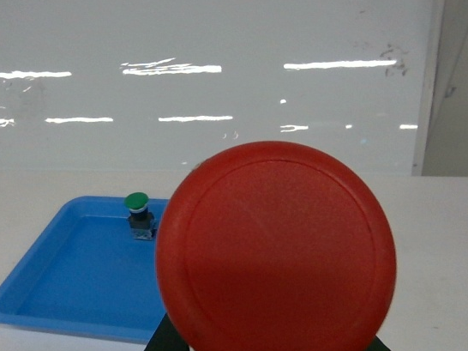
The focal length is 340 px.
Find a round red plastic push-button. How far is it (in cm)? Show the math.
Position in the image: (275, 259)
Edges: (155, 262), (396, 262)
Span in pixels = 396 - 155 = 241 px
Real span: about 4.4 cm
Distance = focal length * real span / span in pixels = 340 * 4.4 / 241 = 6.2 cm
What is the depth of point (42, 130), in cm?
76.7
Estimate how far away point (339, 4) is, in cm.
62.6
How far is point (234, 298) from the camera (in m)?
0.060
